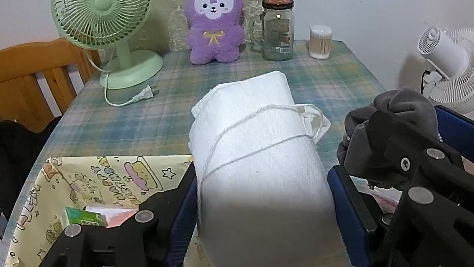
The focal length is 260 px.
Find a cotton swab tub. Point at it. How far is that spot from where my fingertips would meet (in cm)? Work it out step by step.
Where the fingertips would meet: pixel (264, 168), depth ≈ 13.1 cm
Cotton swab tub: pixel (321, 42), depth ≈ 59.4 cm
Ahead = object depth − fingertip depth = 59.4 − 13.1 = 46.3 cm
Right of the fingertips ≈ 13.4 cm
Down from the fingertips ≈ -17.8 cm
Total distance = √(ahead² + right² + down²) = √(46.3² + 13.4² + (-17.8)²) = 51.4 cm
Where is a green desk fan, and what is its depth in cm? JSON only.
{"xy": [105, 10], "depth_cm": 38.5}
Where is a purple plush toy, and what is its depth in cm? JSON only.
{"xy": [215, 18], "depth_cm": 55.2}
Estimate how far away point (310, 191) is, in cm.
9.9
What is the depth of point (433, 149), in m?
0.074
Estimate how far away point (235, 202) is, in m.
0.092
